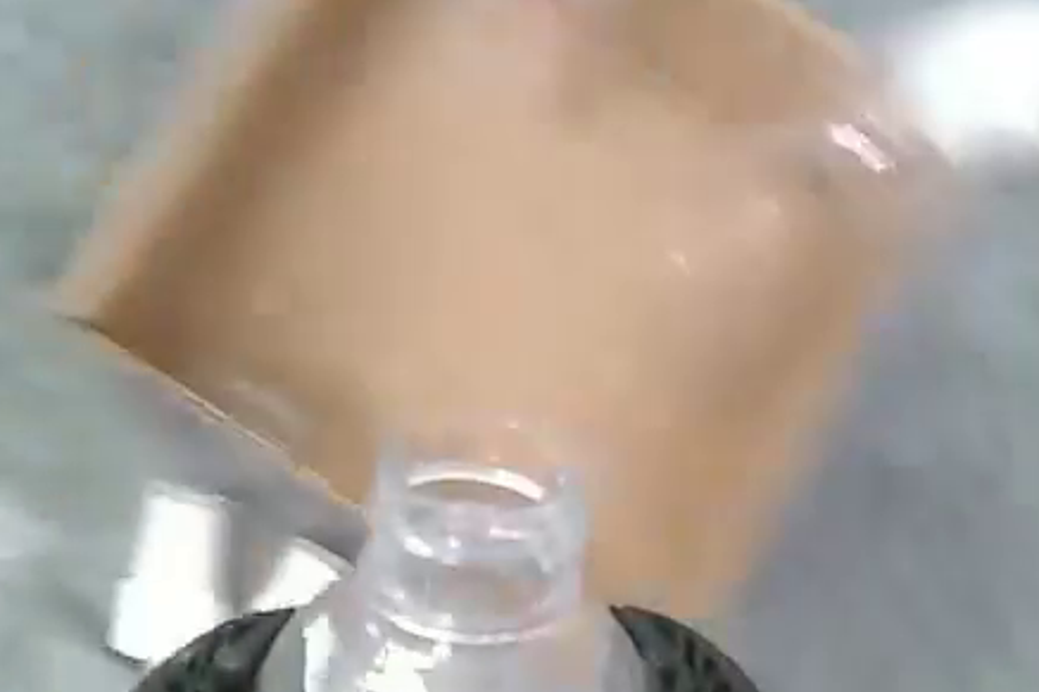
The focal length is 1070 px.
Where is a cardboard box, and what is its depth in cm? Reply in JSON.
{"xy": [457, 193], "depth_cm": 32.7}
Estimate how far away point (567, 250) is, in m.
0.33
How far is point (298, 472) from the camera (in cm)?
29.9
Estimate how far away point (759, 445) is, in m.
0.32
